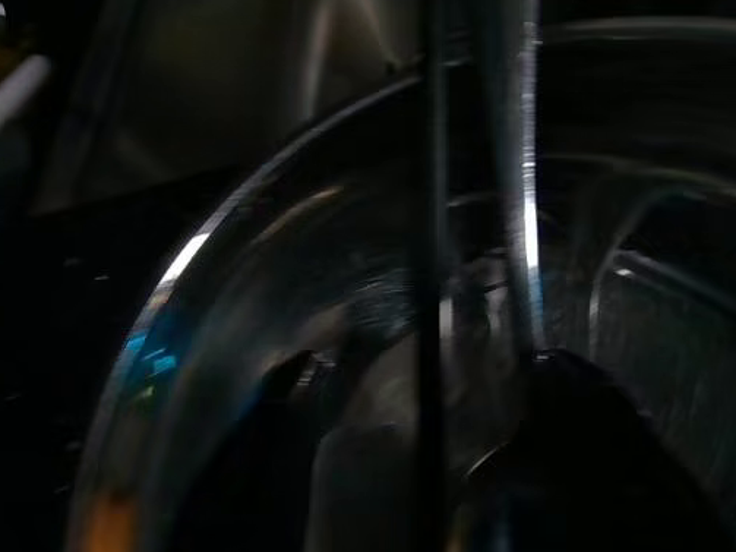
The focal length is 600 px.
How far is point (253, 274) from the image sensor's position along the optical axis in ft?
0.454

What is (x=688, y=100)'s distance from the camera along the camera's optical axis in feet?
0.386

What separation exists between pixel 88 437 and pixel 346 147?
7.8cm

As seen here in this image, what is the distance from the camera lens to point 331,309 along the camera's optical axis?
147 mm

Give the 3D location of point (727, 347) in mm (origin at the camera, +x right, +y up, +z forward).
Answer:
(78, -16, 127)

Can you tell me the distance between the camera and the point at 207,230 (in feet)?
0.414

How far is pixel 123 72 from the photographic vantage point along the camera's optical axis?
43.4 centimetres

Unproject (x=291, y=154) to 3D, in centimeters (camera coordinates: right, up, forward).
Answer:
(-1.6, 2.6, 13.0)

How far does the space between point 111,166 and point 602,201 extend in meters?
0.341

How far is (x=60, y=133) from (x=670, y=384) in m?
0.393

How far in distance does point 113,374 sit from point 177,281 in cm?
2.2

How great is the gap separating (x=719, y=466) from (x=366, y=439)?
0.073 m

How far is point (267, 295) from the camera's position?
142 millimetres

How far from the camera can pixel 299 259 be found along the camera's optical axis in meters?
0.143

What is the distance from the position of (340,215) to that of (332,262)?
0.012m

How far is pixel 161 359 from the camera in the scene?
122mm

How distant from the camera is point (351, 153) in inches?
5.17

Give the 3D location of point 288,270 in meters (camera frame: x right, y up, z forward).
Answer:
(-0.019, 0.002, 0.143)

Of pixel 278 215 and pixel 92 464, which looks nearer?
pixel 92 464

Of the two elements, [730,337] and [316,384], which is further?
[730,337]

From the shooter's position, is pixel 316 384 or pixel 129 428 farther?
pixel 129 428
